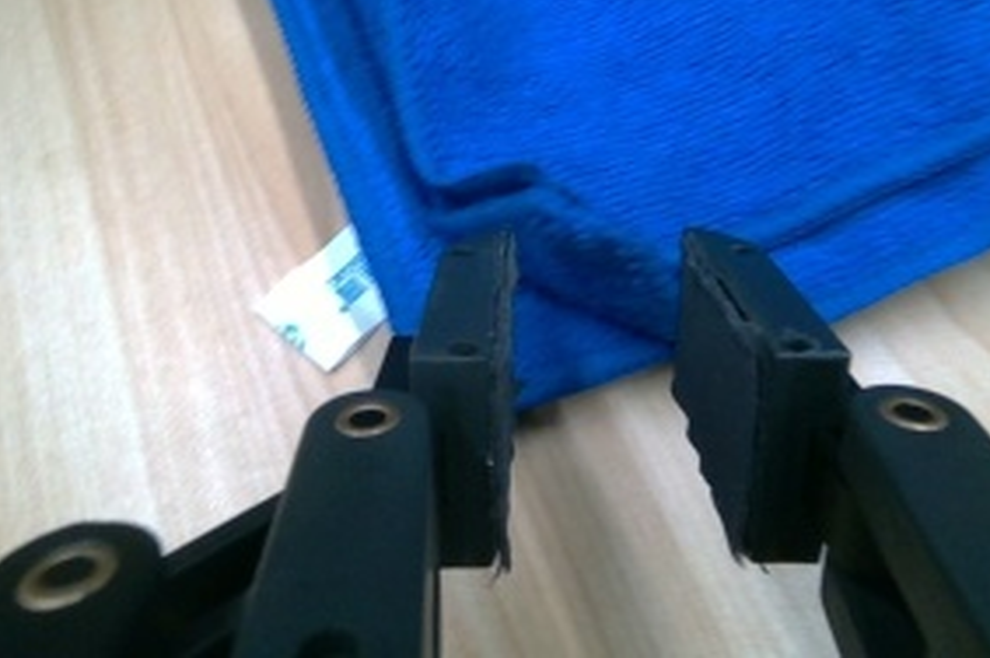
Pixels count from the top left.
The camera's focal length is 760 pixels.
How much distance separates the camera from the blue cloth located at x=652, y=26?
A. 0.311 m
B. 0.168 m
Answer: B
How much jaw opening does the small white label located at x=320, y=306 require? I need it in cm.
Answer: 2.0 cm.
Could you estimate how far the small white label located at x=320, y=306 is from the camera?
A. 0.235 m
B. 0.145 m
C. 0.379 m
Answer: B
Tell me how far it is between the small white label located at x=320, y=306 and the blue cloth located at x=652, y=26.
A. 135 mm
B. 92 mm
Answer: B
